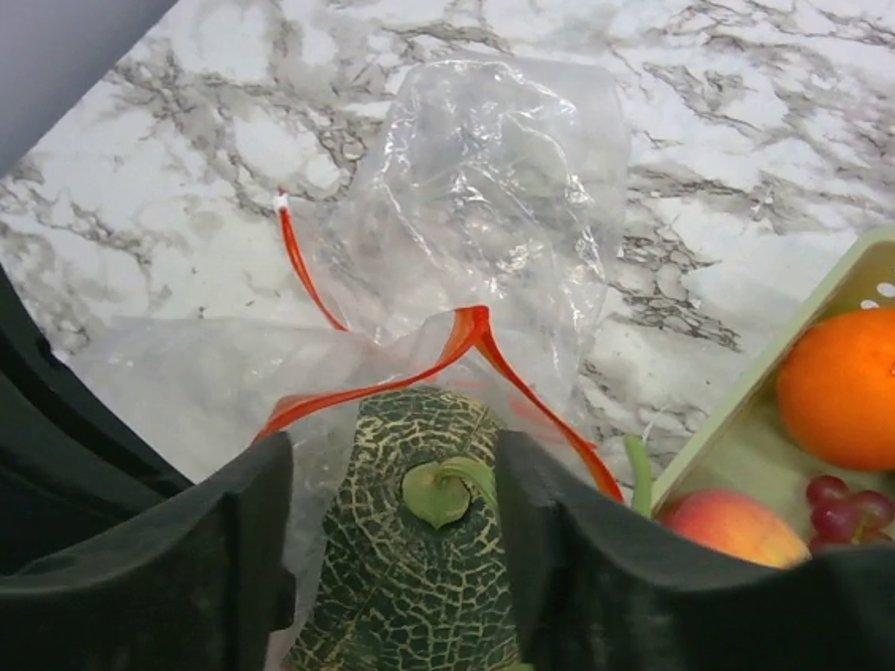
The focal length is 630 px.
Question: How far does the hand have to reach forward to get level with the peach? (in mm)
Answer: 29mm.

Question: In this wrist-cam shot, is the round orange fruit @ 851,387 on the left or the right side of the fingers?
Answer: Right.

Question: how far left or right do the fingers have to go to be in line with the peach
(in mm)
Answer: 130mm to the right.

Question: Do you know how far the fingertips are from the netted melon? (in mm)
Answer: 64mm.

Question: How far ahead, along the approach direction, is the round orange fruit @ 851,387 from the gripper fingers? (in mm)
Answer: 75mm.

